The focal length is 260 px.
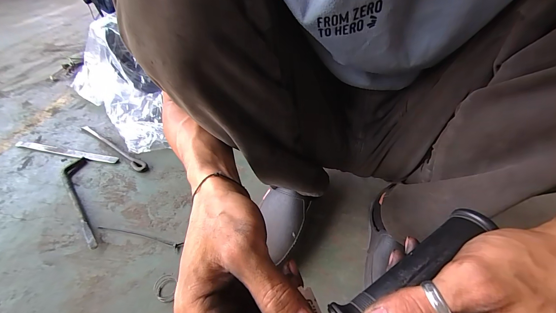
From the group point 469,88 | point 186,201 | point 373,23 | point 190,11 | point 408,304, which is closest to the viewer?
point 408,304

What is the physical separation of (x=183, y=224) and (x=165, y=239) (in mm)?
40

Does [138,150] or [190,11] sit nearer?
[190,11]

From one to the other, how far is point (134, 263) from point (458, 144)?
1.641 ft

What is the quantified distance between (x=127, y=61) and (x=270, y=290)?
2.663 ft

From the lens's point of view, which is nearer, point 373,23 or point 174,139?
point 373,23

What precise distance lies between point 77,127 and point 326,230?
0.747m

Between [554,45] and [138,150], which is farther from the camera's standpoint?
[138,150]

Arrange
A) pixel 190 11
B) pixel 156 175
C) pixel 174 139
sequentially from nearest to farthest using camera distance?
pixel 190 11
pixel 174 139
pixel 156 175

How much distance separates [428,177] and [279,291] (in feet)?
0.855

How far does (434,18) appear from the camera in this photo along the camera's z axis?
0.646 feet

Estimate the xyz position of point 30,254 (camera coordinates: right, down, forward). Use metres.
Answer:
(-0.430, 0.170, 0.450)

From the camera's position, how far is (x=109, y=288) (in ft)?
1.357

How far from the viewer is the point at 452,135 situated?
0.795 feet

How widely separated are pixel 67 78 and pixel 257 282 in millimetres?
1191

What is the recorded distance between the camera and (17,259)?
0.443m

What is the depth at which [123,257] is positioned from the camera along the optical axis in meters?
0.453

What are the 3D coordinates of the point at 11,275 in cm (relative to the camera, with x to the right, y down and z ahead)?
(-43.7, 19.5, 42.4)

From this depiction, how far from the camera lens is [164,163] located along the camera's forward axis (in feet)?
2.043

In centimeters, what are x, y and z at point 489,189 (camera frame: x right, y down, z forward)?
(17.8, 2.8, 21.7)

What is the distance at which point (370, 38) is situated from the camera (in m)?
0.208

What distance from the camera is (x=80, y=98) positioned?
860mm

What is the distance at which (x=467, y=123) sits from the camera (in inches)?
8.67
